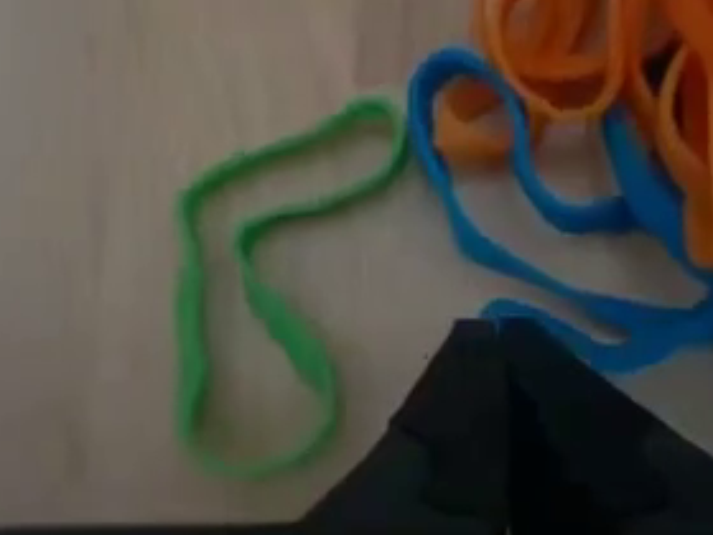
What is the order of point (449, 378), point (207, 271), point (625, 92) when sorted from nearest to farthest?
point (449, 378) < point (625, 92) < point (207, 271)

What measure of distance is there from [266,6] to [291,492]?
8.3 centimetres

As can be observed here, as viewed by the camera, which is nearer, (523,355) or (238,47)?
(523,355)

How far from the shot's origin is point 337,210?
139mm

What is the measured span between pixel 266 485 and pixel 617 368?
58mm

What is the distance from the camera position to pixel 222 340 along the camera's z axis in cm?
13.9

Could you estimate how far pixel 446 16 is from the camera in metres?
0.14

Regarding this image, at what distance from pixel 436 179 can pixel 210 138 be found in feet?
0.13

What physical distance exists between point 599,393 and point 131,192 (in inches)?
3.66

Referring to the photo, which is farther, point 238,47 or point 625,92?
point 238,47

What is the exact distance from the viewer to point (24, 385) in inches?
5.63

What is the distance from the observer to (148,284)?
0.467 feet

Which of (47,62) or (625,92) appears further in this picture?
(47,62)

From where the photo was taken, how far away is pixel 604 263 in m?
0.13

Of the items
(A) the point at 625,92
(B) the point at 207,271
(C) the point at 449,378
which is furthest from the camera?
(B) the point at 207,271

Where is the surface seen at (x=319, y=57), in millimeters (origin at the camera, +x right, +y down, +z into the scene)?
(-6, -37, 144)

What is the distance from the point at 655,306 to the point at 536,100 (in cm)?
3.7

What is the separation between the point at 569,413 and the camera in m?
0.08

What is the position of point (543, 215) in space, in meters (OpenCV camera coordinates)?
(0.030, -0.008, 0.130)

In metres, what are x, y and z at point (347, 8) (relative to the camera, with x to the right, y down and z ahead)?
(-0.001, -0.046, 0.145)

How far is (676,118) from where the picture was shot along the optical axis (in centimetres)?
11.2

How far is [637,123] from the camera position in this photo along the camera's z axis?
12.0 cm
